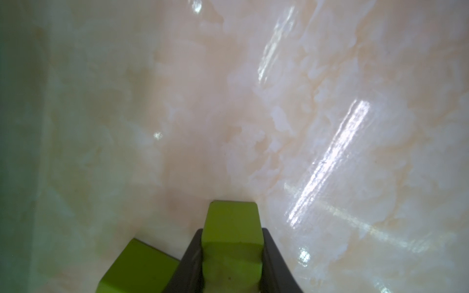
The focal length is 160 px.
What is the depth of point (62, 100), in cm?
9.5
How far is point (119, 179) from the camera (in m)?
0.106
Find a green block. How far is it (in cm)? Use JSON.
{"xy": [232, 233], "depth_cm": 7.9}
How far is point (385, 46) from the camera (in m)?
0.077
